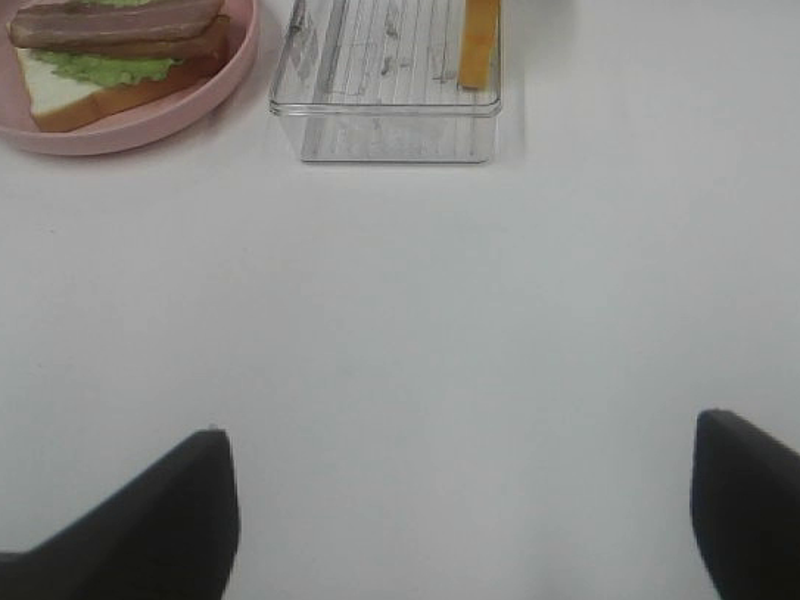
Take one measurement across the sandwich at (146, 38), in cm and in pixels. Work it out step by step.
True size ≈ 13.1 cm
Edges: (24, 76), (225, 15)
Size in pixels = √((225 − 24)² + (76 − 15)²) = 210 px
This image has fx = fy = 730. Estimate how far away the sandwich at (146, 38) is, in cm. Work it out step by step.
Distance from the camera = focal length × true size / size in pixels = 730 × 13.1 / 210 = 45.5 cm
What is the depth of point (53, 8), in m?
0.49
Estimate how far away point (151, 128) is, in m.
0.44
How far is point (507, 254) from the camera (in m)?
0.41
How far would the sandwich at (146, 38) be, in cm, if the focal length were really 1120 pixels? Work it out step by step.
Distance from the camera = focal length × true size / size in pixels = 1120 × 13.1 / 210 = 69.9 cm
